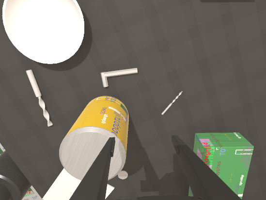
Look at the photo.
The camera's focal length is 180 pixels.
- the coin near x=122, y=174 depth from viewpoint: 13.5 in
- depth of the box near x=225, y=157: 10.9 in
- the spot at pixel x=256, y=139 depth: 12.5 in
- the bowl near x=43, y=20 camera range: 9.9 in
- camera depth of the can near x=95, y=135: 7.5 in
- nearer to lens (the hex key near x=116, y=73 / the spot at pixel x=58, y=188): the hex key near x=116, y=73
